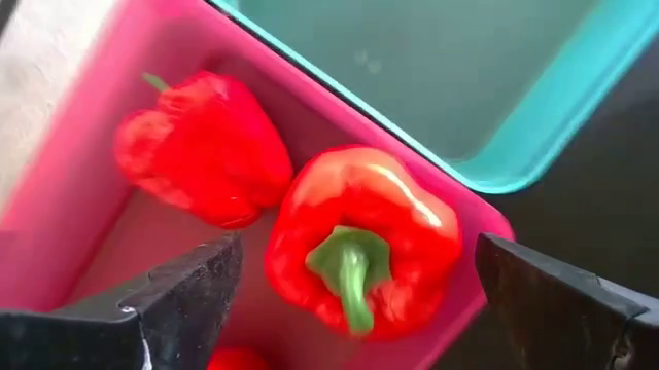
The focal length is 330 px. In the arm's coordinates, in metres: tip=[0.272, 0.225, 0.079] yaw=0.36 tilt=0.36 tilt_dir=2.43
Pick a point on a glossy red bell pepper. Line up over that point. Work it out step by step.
Glossy red bell pepper: at (360, 242)
Going straight down, the gripper lands at: (363, 247)
Error right in the image ≈ -0.001 m
Error up in the image ≈ 0.003 m
Image right, in the arm's axes = (cos(yaw), sin(yaw)) = (cos(0.36), sin(0.36)) = (0.936, 0.352)
Image up, in the arm's axes = (-sin(yaw), cos(yaw)) = (-0.352, 0.936)
Move = error right × image right + error up × image up = -0.001 × (0.936, 0.352) + 0.003 × (-0.352, 0.936) = (-0.002, 0.002) m
Goal = tip + move = (0.272, 0.225) + (-0.002, 0.002) = (0.270, 0.227) m
Length of the move = √((-0.002)² + 0.002²) = 0.003 m
Lined up already (within 0.02 m)? 0.003 < 0.02, so yes
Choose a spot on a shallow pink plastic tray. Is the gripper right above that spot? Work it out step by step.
Shallow pink plastic tray: at (62, 154)
Going straight down, the gripper lands at: (363, 247)
Error right in the image ≈ -0.152 m
Error up in the image ≈ 0.035 m
Image right, in the arm's axes = (cos(yaw), sin(yaw)) = (cos(0.36), sin(0.36)) = (0.936, 0.352)
Image up, in the arm's axes = (-sin(yaw), cos(yaw)) = (-0.352, 0.936)
Move = error right × image right + error up × image up = -0.152 × (0.936, 0.352) + 0.035 × (-0.352, 0.936) = (-0.155, -0.021) m
Goal = tip + move = (0.272, 0.225) + (-0.155, -0.021) = (0.117, 0.204) m
Length of the move = √((-0.155)² + (-0.021)²) = 0.156 m
Lined up (within 0.02 m)? 0.156 ≥ 0.02, so no
